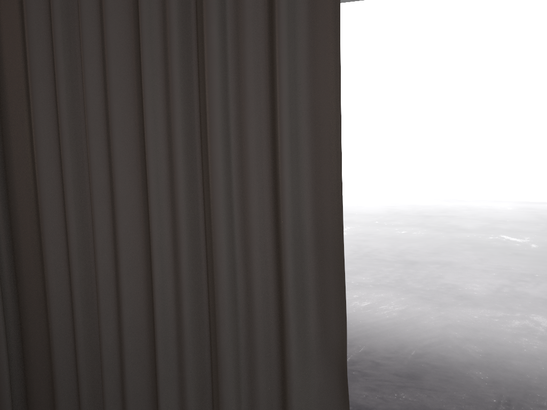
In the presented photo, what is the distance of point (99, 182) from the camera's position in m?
0.77

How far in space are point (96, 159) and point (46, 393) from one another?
48cm

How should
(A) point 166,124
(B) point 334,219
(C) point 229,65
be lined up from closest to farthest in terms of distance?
(B) point 334,219
(C) point 229,65
(A) point 166,124

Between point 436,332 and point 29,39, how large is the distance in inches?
89.2

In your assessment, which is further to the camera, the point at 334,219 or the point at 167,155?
the point at 167,155

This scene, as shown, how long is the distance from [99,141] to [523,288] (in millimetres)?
3068

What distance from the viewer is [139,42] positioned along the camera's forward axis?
2.36 feet

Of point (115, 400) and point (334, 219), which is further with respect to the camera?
point (115, 400)

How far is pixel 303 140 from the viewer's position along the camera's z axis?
0.64m

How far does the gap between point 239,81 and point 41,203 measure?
16.7 inches

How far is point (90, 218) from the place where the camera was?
83 cm

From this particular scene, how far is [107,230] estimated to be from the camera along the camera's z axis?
78 cm

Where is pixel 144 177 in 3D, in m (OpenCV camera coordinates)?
(-0.21, -0.01, 0.75)

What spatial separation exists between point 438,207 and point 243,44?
6.06 metres

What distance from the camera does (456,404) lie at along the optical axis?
1772 mm

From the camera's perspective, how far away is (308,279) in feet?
2.20

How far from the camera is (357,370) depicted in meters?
2.04

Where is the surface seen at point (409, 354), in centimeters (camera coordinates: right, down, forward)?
(63, 80, 218)

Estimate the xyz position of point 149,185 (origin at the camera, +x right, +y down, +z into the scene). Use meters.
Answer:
(-0.19, 0.01, 0.74)

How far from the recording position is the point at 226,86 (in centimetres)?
68

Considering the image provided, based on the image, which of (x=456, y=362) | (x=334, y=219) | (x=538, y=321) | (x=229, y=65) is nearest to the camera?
(x=334, y=219)

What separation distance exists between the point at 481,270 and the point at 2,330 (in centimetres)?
328

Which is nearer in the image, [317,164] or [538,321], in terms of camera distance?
[317,164]
